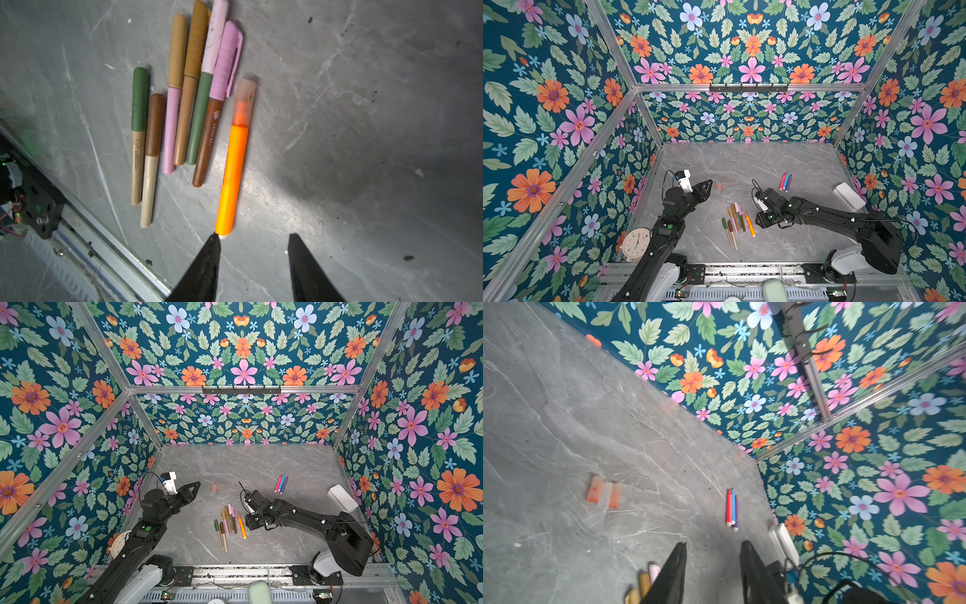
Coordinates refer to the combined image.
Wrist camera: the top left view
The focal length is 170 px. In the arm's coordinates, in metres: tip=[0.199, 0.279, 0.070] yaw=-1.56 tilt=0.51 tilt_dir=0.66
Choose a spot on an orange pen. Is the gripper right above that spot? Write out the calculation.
Orange pen: pixel (234, 170)
Spot straight below the gripper: (271, 201)
Offset right in the image ≈ -0.030 m
Offset up in the image ≈ 0.027 m
Image right, in the arm's axes = (cos(yaw), sin(yaw)) = (cos(-1.56), sin(-1.56)) = (0.011, -1.000)
Image up, in the arm's axes = (-sin(yaw), cos(yaw)) = (1.000, 0.011)
Move = offset right · image right + offset up · image up = -0.030 · (0.011, -1.000) + 0.027 · (1.000, 0.011) = (0.027, 0.030) m
New position = tip + move = (0.199, 0.279) + (0.027, 0.030) = (0.226, 0.309) m
Length of the move = √(0.027² + 0.030²) = 0.040 m
Lined up (within 0.02 m)? 0.040 ≥ 0.02, so no
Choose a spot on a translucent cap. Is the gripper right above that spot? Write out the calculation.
Translucent cap: pixel (245, 102)
Spot straight below the gripper: (271, 201)
Offset right in the image ≈ -0.019 m
Offset up in the image ≈ 0.080 m
Image right, in the arm's axes = (cos(yaw), sin(yaw)) = (cos(-1.56), sin(-1.56)) = (0.011, -1.000)
Image up, in the arm's axes = (-sin(yaw), cos(yaw)) = (1.000, 0.011)
Move = offset right · image right + offset up · image up = -0.019 · (0.011, -1.000) + 0.080 · (1.000, 0.011) = (0.080, 0.020) m
New position = tip + move = (0.199, 0.279) + (0.080, 0.020) = (0.279, 0.299) m
Length of the move = √(0.080² + 0.020²) = 0.082 m
Lined up (within 0.02 m)? 0.082 ≥ 0.02, so no
